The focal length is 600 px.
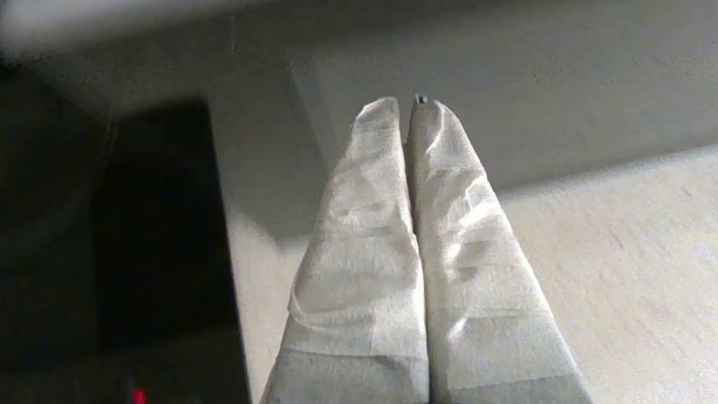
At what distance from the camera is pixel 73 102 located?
1.353ft

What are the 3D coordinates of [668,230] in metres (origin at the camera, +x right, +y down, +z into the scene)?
(0.179, 0.016, 0.353)

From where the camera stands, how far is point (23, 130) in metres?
0.410

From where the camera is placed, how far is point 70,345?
0.370 meters

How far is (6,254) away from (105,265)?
0.070 m

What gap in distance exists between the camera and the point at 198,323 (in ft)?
1.195

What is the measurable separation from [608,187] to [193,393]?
27.5cm

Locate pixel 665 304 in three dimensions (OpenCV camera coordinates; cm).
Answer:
(17.1, 5.7, 34.4)

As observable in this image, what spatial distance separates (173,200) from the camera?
38.6 cm

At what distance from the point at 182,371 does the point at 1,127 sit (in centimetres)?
21.9

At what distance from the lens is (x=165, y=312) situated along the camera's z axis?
0.368 m

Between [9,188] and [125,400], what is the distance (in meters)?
0.165

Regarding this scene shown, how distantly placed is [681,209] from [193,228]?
29.4cm

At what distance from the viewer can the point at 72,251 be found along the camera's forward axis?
1.260 ft

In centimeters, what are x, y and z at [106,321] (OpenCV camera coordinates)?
(-15.6, 7.3, 37.1)

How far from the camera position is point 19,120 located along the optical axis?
412mm

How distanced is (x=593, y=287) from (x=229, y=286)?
213 millimetres

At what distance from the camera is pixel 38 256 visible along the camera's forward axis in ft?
1.265
